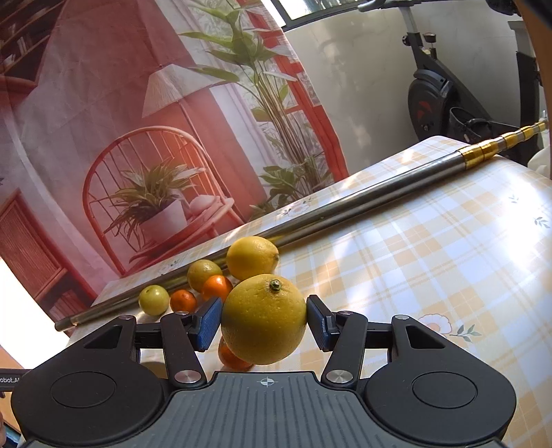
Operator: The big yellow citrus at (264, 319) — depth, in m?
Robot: 0.117 meters.
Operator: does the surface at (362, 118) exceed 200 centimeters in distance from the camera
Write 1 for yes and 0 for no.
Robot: 0
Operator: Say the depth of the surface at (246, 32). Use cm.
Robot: It's roughly 67.0 centimeters from the lens.
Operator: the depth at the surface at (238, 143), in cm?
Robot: Estimated at 77.4 centimeters.
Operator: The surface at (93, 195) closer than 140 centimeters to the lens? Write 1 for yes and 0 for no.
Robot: 1
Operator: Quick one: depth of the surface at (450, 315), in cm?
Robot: Maybe 14.8 centimeters.
